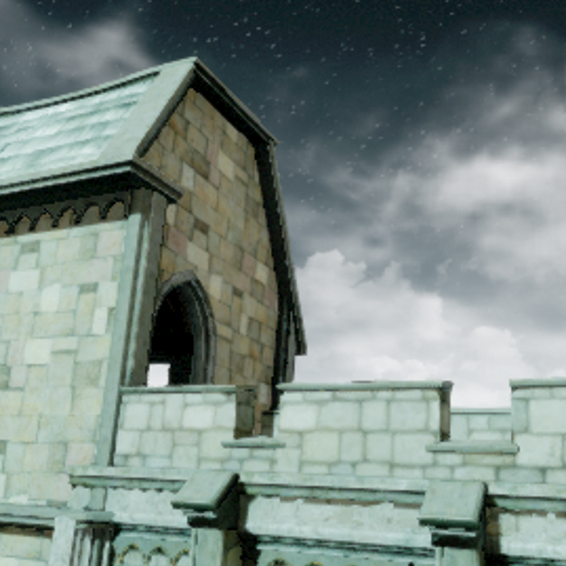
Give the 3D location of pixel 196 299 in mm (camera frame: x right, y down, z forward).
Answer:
(-1684, 370, 13568)

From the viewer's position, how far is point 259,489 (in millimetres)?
9117

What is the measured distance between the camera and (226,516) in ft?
29.4

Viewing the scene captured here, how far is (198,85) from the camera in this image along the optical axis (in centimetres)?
1387

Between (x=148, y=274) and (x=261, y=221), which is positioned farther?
(x=261, y=221)

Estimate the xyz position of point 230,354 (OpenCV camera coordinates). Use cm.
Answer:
(-108, 155, 1432)

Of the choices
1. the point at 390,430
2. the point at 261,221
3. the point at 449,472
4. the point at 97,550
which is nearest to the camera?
the point at 449,472

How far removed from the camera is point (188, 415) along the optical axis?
10159 mm

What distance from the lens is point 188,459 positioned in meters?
9.92

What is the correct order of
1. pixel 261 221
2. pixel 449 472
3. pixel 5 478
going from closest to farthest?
pixel 449 472 < pixel 5 478 < pixel 261 221

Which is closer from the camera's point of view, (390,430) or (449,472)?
(449,472)

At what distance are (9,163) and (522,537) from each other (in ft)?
36.9

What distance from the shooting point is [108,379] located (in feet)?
36.1

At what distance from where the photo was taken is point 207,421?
996cm

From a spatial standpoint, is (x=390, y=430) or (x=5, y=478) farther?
(x=5, y=478)

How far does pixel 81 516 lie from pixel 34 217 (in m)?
5.74

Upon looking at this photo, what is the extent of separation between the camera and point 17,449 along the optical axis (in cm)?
1156

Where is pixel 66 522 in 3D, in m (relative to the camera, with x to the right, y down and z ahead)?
(-3.25, 3.65, 10.21)

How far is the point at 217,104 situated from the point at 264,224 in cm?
301

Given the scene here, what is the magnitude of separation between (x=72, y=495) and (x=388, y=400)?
213 inches

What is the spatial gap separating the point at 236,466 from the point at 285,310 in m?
7.08

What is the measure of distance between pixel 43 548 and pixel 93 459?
1.61 meters

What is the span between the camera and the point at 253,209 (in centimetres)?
1573
